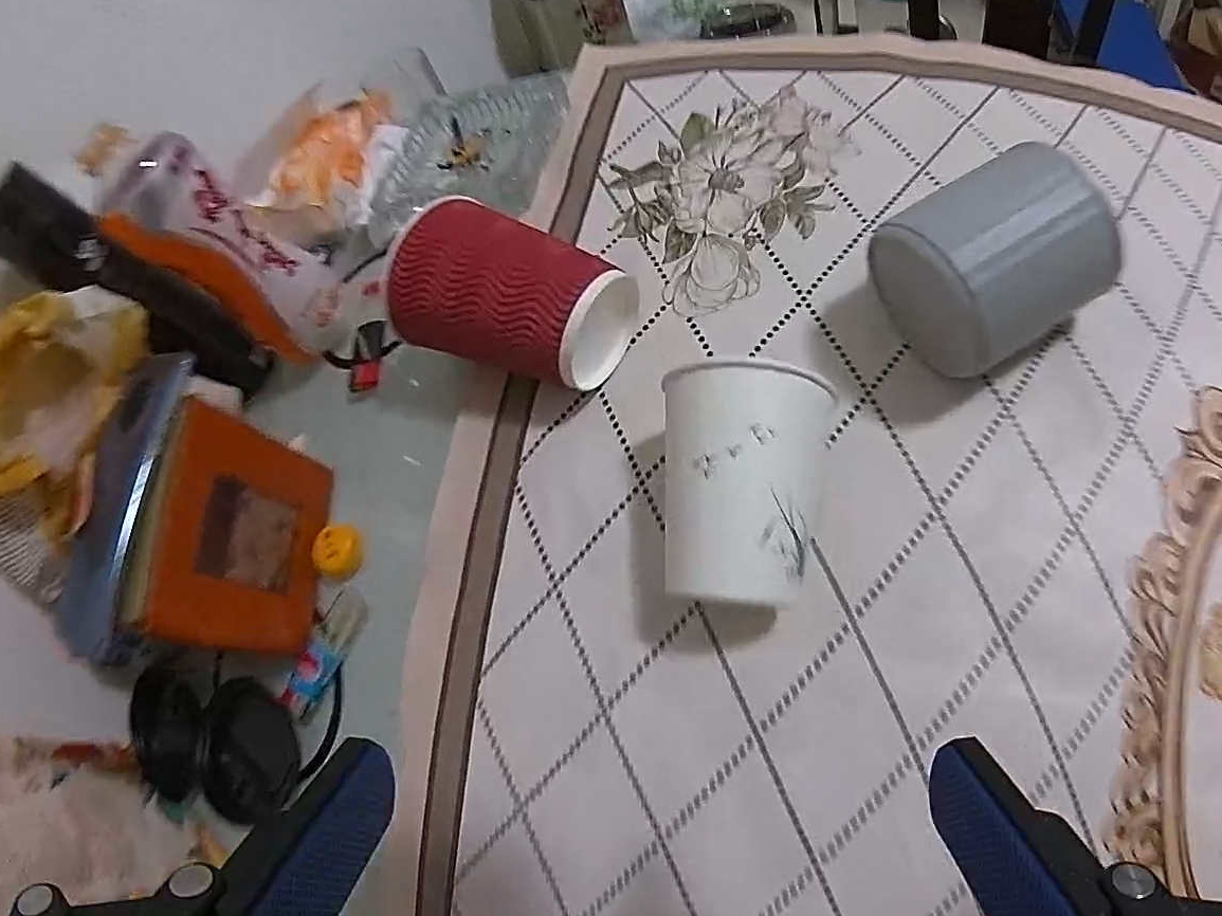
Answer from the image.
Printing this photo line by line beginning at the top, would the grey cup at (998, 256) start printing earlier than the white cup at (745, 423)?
yes
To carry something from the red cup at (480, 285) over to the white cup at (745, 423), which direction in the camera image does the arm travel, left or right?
right
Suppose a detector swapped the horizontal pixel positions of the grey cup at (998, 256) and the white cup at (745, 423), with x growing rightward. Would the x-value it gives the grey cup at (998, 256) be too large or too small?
too small
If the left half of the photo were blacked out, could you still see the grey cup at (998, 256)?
yes
